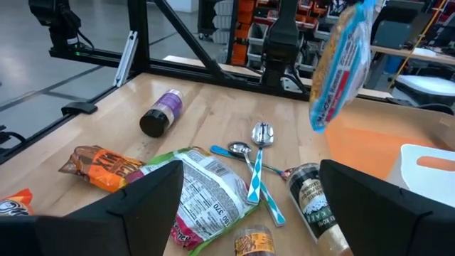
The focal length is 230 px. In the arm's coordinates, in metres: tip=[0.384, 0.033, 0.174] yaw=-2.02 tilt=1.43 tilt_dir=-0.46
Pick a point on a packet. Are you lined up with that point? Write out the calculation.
Packet: pixel (340, 74)
Where the gripper would land if lowered straight down: below the image
Error right in the image ≈ 0.103 m
Error up in the image ≈ 0.151 m
Image right, in the arm's axes = (cos(yaw), sin(yaw)) = (cos(-2.02), sin(-2.02)) = (-0.434, -0.901)
Image up, in the arm's axes = (-sin(yaw), cos(yaw)) = (0.901, -0.434)
Move = error right · image right + error up · image up = 0.103 · (-0.434, -0.901) + 0.151 · (0.901, -0.434) = (0.091, -0.158) m
New position = tip + move = (0.384, 0.033) + (0.091, -0.158) = (0.475, -0.125) m
Length of the move = √(0.091² + (-0.158)²) = 0.182 m
Lined up (within 0.02 m)? 0.182 ≥ 0.02, so no
